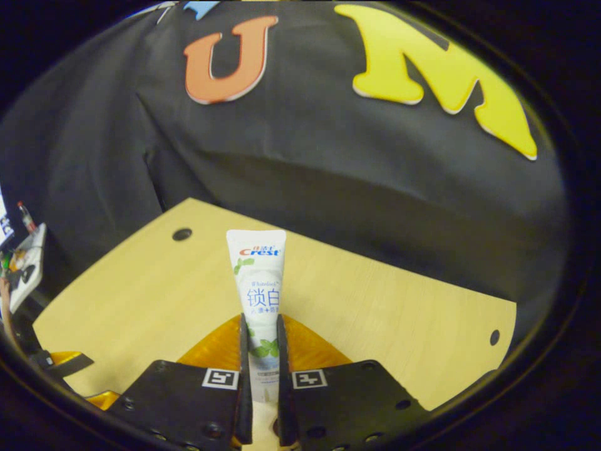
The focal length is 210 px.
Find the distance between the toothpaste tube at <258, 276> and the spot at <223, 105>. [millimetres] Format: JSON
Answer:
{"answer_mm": 399}
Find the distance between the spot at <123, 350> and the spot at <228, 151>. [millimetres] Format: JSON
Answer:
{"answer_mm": 467}
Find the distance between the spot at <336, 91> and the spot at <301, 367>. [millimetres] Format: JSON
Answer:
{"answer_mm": 356}
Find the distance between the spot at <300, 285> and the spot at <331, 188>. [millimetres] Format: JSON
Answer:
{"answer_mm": 181}
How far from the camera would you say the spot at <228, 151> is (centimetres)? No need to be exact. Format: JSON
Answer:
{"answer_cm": 38}
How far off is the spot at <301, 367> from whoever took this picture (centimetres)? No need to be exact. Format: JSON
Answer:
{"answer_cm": 7}
